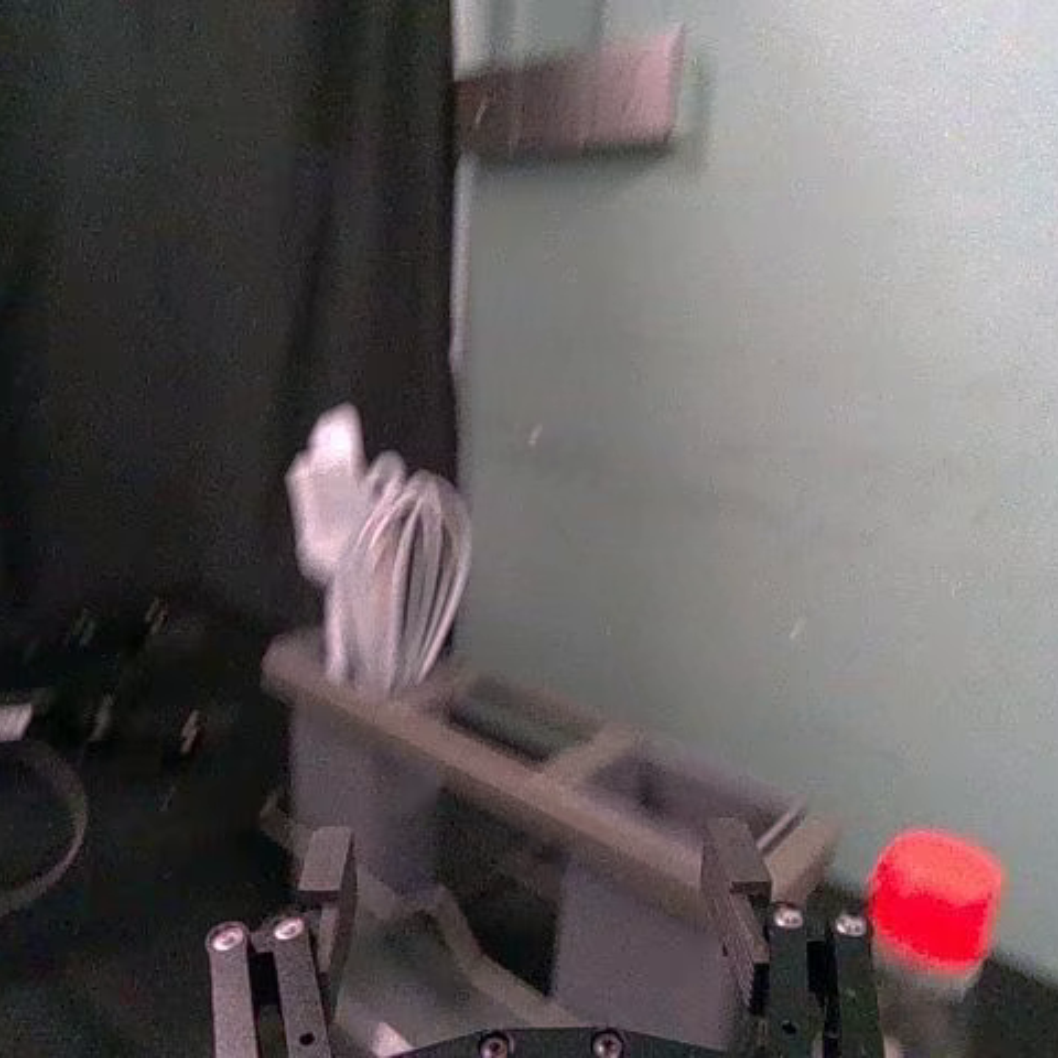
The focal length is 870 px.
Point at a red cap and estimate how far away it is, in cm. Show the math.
Location: (935, 887)
Edge pixels: (917, 962), (949, 836)
Size in the image = sqrt((949 - 917)^2 + (962 - 836)^2) = 130 px
Physical size: about 3.7 cm
Depth = focal length * physical size / size in the image = 870 * 3.7 / 130 = 24.8 cm
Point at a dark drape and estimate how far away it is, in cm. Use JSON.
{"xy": [142, 232], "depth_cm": 80.6}
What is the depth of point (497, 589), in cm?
105.0
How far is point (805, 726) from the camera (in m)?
0.818
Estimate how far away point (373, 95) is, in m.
0.883
